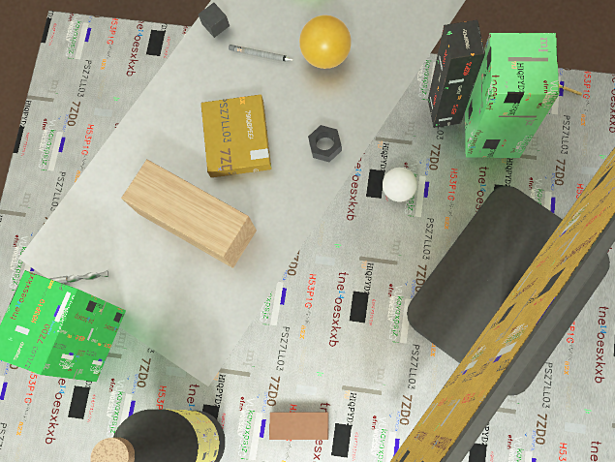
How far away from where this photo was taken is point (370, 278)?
90.8cm

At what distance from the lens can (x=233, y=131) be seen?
3.090 feet

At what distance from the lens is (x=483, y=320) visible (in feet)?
2.874

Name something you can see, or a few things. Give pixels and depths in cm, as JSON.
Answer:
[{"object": "bottle", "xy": [160, 448], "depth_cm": 65.5}, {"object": "box", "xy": [455, 72], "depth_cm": 79.8}, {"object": "nut", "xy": [320, 135], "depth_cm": 94.4}, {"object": "ball", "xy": [324, 42], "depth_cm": 92.0}]

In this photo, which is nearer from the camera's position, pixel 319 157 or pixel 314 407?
pixel 314 407

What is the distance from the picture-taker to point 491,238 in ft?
2.950

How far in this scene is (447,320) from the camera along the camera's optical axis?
0.879 metres

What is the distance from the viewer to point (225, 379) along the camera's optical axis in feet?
2.921

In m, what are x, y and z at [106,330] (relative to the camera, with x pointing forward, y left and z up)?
(0.875, 0.236, -0.117)

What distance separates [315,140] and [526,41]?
0.961 feet

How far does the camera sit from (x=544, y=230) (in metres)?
0.897

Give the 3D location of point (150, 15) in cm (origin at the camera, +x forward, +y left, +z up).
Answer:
(191.3, 40.1, 55.0)

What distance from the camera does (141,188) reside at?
88.1 centimetres

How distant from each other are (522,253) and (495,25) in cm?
111.5

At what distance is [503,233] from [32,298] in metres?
0.542

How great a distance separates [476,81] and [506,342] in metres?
0.445
